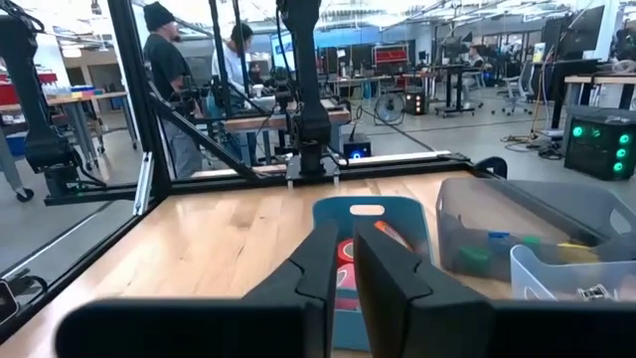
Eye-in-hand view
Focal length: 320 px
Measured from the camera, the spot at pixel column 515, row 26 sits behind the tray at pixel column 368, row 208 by 4.42 m.
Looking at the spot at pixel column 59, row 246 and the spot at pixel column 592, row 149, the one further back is the spot at pixel column 592, row 149.
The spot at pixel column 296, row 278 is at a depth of 0.07 m.
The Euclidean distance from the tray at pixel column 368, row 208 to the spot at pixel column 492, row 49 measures 5.71 m.
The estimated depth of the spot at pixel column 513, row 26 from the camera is 4.89 m.
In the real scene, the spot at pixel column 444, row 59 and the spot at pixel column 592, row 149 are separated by 2.73 m, point to point.
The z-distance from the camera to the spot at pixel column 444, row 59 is 5.15 m.
